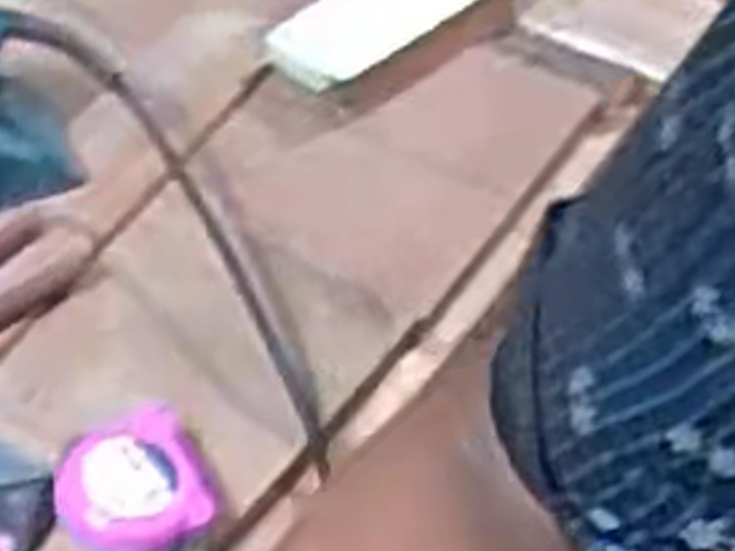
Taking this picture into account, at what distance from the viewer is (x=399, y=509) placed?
0.478 metres

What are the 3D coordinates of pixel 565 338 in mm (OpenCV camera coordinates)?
(42, 14, 422)

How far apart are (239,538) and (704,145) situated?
22.22 inches

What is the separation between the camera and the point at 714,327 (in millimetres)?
365

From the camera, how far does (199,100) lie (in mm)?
1066

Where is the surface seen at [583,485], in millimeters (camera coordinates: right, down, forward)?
(46, 45, 414)

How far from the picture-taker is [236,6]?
111.9 centimetres

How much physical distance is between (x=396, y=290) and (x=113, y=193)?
0.158 meters

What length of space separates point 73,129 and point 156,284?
0.341 feet

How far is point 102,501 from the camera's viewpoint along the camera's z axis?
837 mm

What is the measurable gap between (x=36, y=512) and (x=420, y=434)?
0.414m

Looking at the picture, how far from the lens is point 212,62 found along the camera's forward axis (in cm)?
108.8

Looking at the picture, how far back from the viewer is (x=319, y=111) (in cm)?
106.0

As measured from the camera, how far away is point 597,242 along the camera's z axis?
0.412 m

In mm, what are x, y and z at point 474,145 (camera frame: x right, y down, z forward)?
(57, -71, 1074)

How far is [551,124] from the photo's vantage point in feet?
3.559
